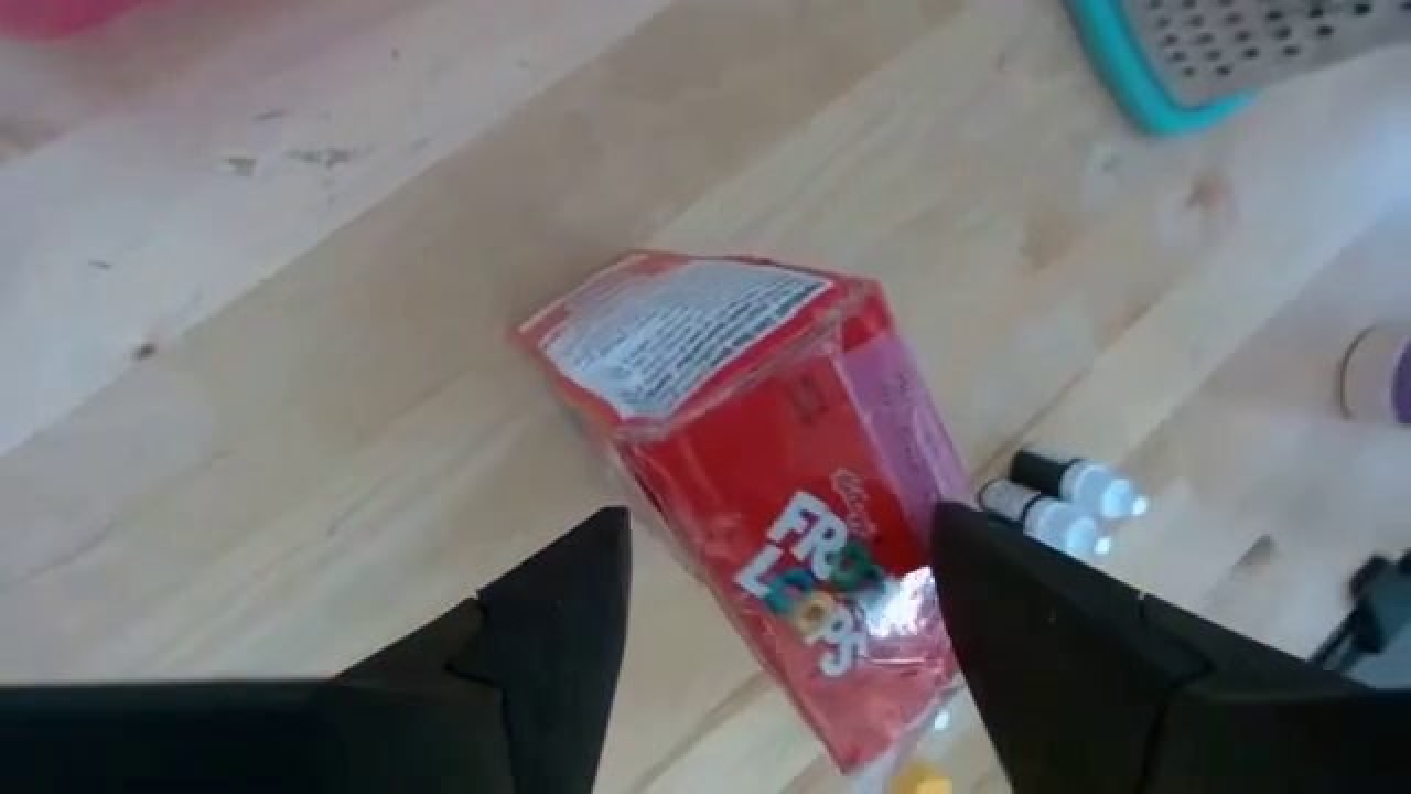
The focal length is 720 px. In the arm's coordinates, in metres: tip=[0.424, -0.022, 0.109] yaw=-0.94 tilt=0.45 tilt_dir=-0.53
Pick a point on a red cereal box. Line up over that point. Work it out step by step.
Red cereal box: at (763, 477)
Where the gripper would land: (777, 528)
Offset right in the picture ≈ -0.009 m
Offset up in the picture ≈ 0.013 m
Picture right, in the arm's axes = (cos(yaw), sin(yaw)) = (cos(-0.94), sin(-0.94)) = (0.590, -0.808)
Picture up, in the arm's axes = (-sin(yaw), cos(yaw)) = (0.808, 0.590)
Move = offset right × picture right + offset up × picture up = -0.009 × (0.590, -0.808) + 0.013 × (0.808, 0.590) = (0.005, 0.015) m
New position = tip + move = (0.424, -0.022) + (0.005, 0.015) = (0.429, -0.007) m
Distance to move = √(0.005² + 0.015²) = 0.016 m
Lined up to begin with (within 0.02 m)? 0.016 < 0.02, so yes
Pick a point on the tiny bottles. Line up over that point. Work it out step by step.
Tiny bottles: at (1061, 488)
Where the gripper would land: (777, 528)
Offset right in the picture ≈ 0.156 m
Offset up in the picture ≈ -0.034 m (as if seen from straight overhead; perspective puts the point's pixel above the landing spot)
Picture right, in the arm's axes = (cos(yaw), sin(yaw)) = (cos(-0.94), sin(-0.94)) = (0.590, -0.808)
Picture up, in the arm's axes = (-sin(yaw), cos(yaw)) = (0.808, 0.590)
Move = offset right × picture right + offset up × picture up = 0.156 × (0.590, -0.808) + (-0.034) × (0.808, 0.590) = (0.065, -0.146) m
New position = tip + move = (0.424, -0.022) + (0.065, -0.146) = (0.489, -0.168) m
Distance to move = √(0.065² + (-0.146)²) = 0.160 m
Lined up to begin with (within 0.02 m)? 0.160 ≥ 0.02, so no
